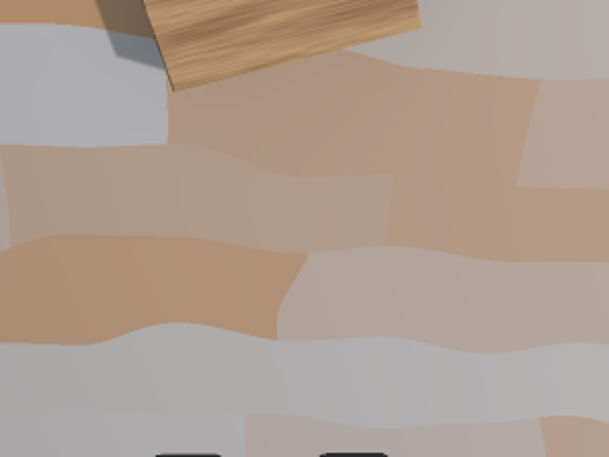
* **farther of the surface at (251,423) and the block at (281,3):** surface at (251,423)
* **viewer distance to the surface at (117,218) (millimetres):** 343
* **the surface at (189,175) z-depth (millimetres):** 336
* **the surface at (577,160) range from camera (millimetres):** 337
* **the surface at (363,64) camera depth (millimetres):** 321
